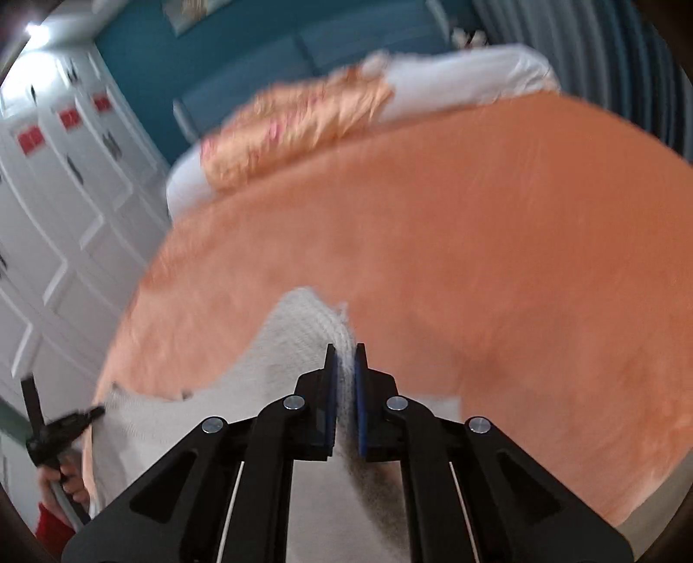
Where along the depth axis is the spot at <393, 424>, counting from the camera? A rough figure will do.
Answer: 7cm
The spot at <237, 327> and the spot at <408, 95>: which of them is farther from the lens?
Answer: the spot at <408, 95>
Find the distance between the spot at <149, 259> and the camera. A rough figure will do.
Answer: 138cm
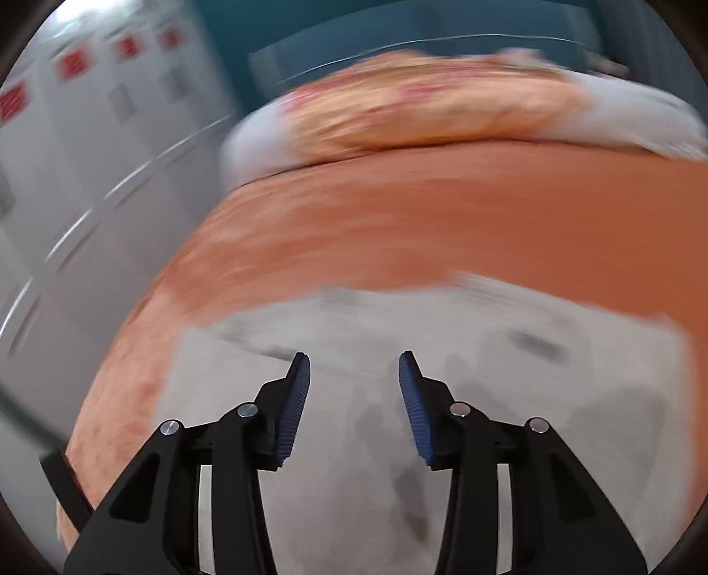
Where along the depth axis is the spot at <485, 196>, counting from the camera? A rough figure will do.
Answer: 32cm
The spot at <359, 500> and the spot at <433, 189>: which of them is farther from the lens?
Answer: the spot at <433, 189>
Find the distance between the spot at <160, 275> and the camera. A rough figure will do.
Answer: 48cm
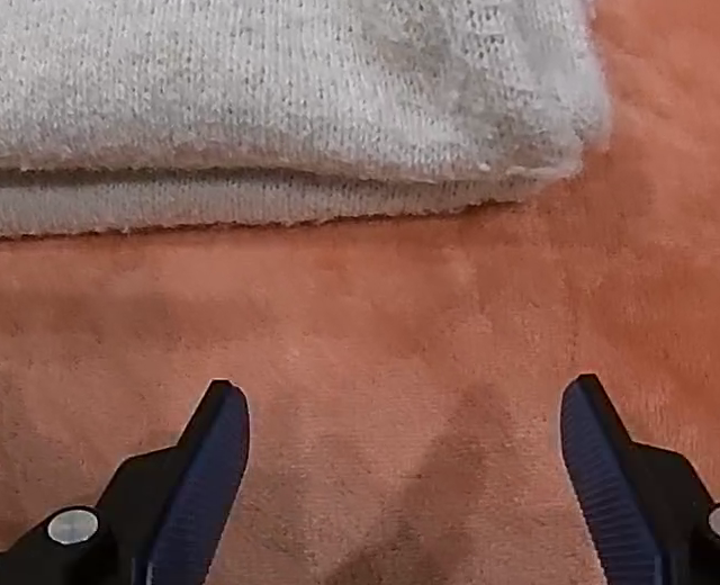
Where along the depth axis is the spot at <707, 555>, counting from the camera? A rough figure will do.
Answer: 7cm
The spot at <230, 237> and the spot at <542, 165>: which of them is farther from the lens?
Answer: the spot at <230, 237>
Find the distance between the spot at <282, 23> and the camera. A rough figure will do.
Answer: 14cm
